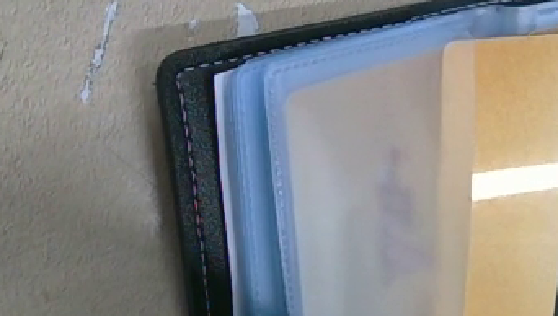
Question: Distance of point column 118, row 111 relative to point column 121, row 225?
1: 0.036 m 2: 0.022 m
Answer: 2

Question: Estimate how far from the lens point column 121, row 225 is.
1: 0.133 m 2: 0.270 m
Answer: 1

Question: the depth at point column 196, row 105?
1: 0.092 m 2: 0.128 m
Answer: 2

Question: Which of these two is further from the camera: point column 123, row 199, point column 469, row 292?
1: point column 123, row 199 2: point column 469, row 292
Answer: 2

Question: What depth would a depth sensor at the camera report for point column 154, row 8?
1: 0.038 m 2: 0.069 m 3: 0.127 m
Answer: 3

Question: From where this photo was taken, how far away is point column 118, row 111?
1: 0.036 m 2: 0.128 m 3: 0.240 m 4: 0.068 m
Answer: 2

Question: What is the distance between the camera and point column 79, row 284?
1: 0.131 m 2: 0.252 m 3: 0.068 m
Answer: 1

